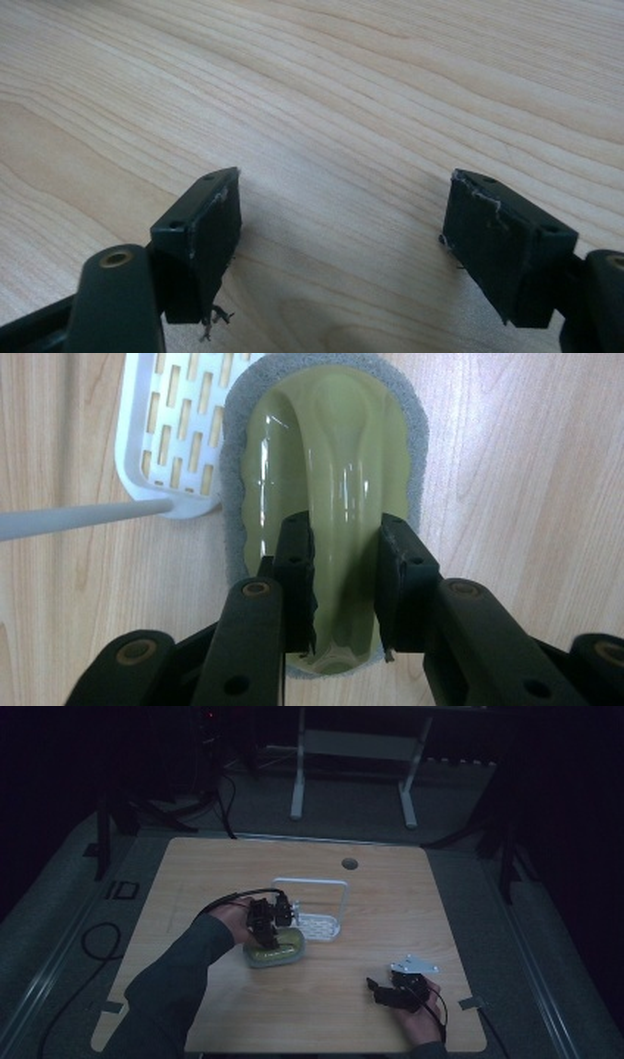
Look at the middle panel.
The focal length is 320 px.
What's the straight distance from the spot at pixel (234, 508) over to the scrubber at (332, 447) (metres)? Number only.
0.057
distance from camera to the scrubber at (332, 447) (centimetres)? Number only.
9.2
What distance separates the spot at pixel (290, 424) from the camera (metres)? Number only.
0.102
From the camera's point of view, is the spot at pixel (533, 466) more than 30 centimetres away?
No
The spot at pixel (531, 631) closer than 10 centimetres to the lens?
No
